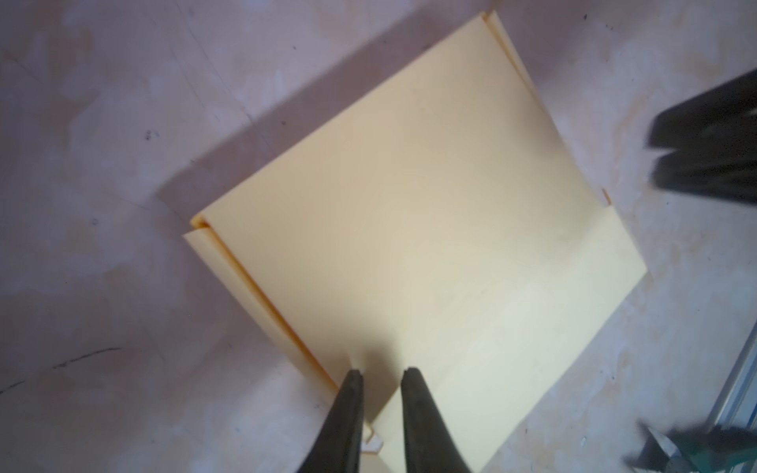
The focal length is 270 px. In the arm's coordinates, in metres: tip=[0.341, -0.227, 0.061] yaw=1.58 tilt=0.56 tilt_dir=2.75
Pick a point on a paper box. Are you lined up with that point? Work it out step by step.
Paper box: pixel (430, 245)
Where the gripper would land: (378, 380)
Gap right in the image ~ 0.021 m
Gap up in the image ~ 0.047 m
Image right, in the arm's axes = (cos(yaw), sin(yaw)) = (cos(1.58), sin(1.58)) = (-0.009, 1.000)
Image up, in the arm's axes = (-sin(yaw), cos(yaw)) = (-1.000, -0.009)
Move = gap right * image right + gap up * image up = 0.021 * (-0.009, 1.000) + 0.047 * (-1.000, -0.009) = (-0.047, 0.021) m
Target = tip + move = (0.341, -0.227) + (-0.047, 0.021) = (0.294, -0.206) m
Length of the move = sqrt((-0.047)**2 + 0.021**2) = 0.051 m
Lined up (within 0.02 m)? 0.051 >= 0.02, so no
